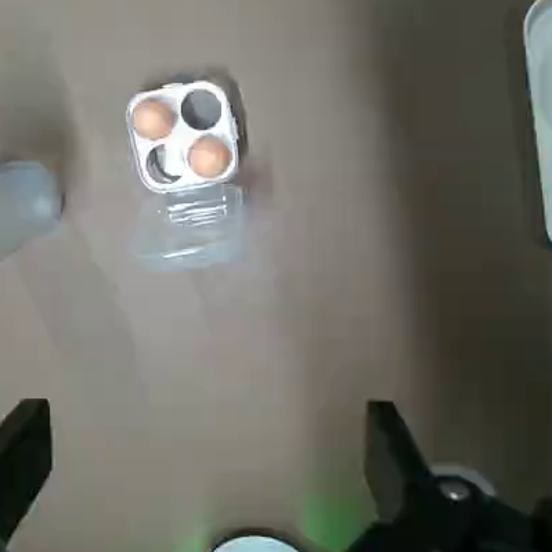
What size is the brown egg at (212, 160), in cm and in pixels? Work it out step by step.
Real size ≈ 4.2 cm
Edge pixels: (194, 142), (224, 172)
Size in pixels = √((224 - 194)² + (172 - 142)²) = 42 px
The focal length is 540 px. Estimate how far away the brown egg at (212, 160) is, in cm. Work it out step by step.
Depth = focal length × real size / size in pixels = 540 × 4.2 / 42 = 54.0 cm
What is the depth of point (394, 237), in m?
0.581
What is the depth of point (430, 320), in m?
0.602
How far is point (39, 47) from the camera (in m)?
0.557
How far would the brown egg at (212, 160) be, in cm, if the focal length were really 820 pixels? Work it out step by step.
Depth = focal length × real size / size in pixels = 820 × 4.2 / 42 = 82.0 cm
